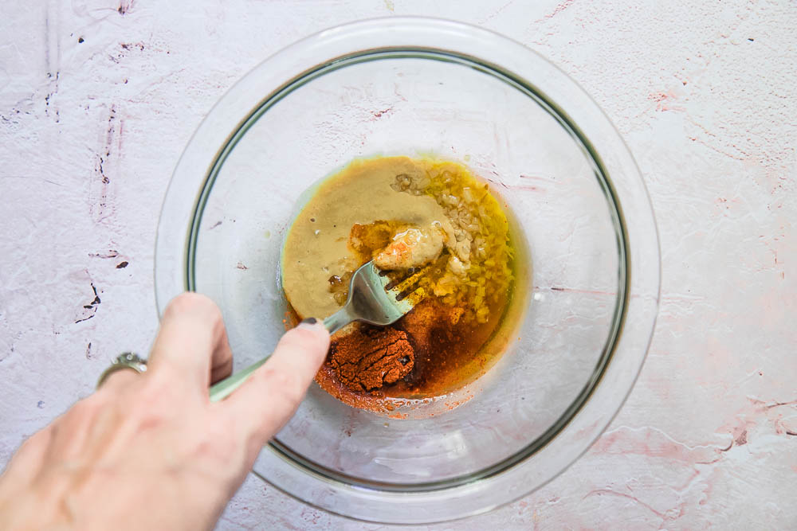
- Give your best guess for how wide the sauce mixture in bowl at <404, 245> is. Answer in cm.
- approx. 11.3 cm
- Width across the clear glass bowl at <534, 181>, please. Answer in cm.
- approx. 22.0 cm
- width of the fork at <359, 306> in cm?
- approx. 2.3 cm
